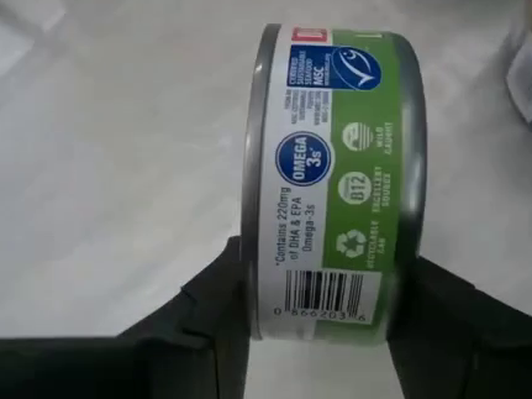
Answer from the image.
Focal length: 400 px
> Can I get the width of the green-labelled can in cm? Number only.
3.3
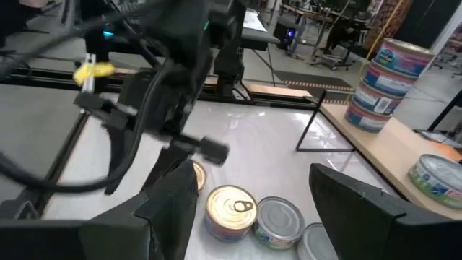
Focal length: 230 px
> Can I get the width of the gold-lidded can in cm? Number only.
8.3
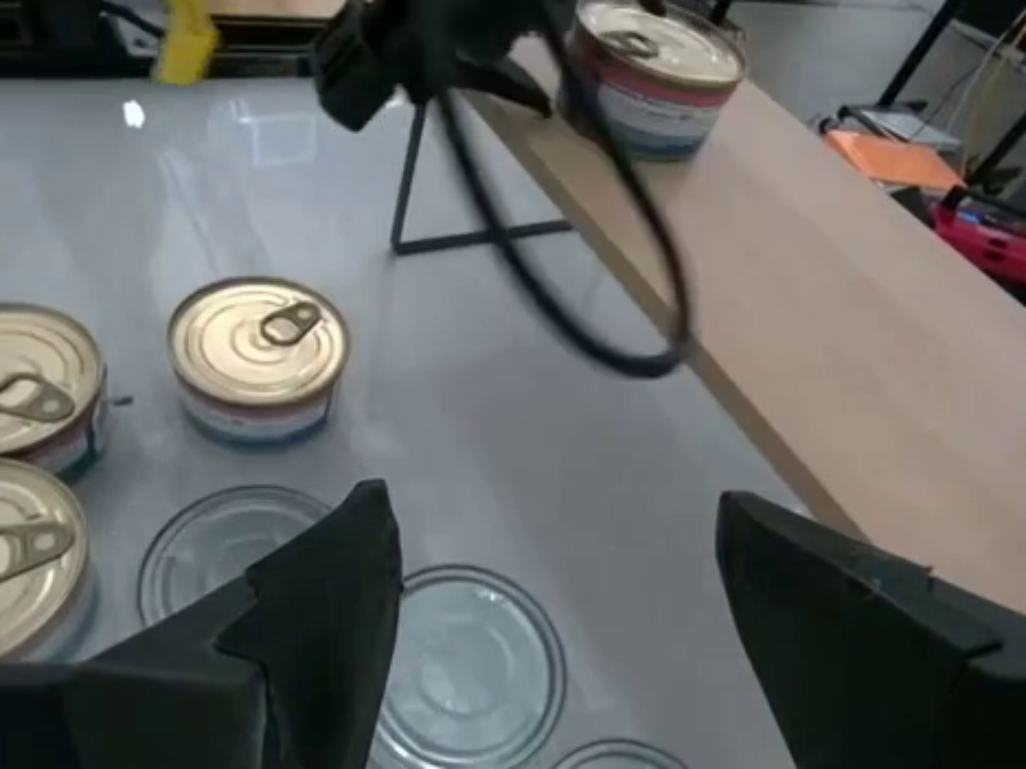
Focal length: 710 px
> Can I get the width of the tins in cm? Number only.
8.2
